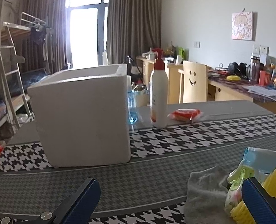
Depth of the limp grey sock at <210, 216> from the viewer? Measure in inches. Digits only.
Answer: 6.8
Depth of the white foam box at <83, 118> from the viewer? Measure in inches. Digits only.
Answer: 10.5
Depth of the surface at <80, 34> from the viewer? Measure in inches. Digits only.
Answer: 134.5
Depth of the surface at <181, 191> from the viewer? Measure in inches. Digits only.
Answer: 9.2
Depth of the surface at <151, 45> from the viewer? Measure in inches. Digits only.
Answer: 143.5
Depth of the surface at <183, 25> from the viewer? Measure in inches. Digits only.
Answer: 99.1
